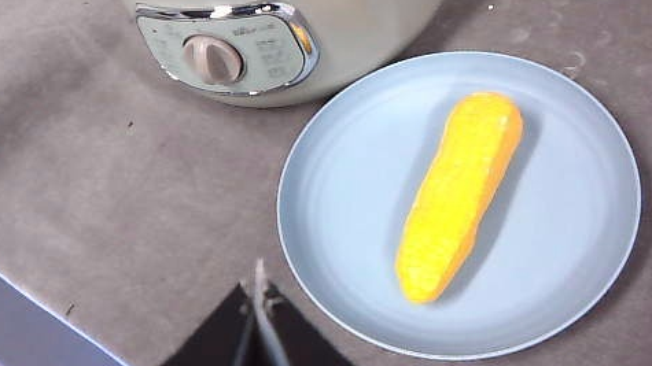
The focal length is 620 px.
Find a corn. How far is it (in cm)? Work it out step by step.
Pixel: (457, 193)
Opposite edges: (408, 299), (500, 94)
Span in the image = √((500 − 408)² + (299 − 94)²) = 225 px
True span ≈ 13.1 cm
Distance from the camera = focal length × true span / span in the image = 620 × 13.1 / 225 = 36.1 cm
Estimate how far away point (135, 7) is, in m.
0.395
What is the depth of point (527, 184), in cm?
36.6
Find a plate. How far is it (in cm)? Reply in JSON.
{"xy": [342, 193], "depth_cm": 40.4}
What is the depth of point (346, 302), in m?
0.362
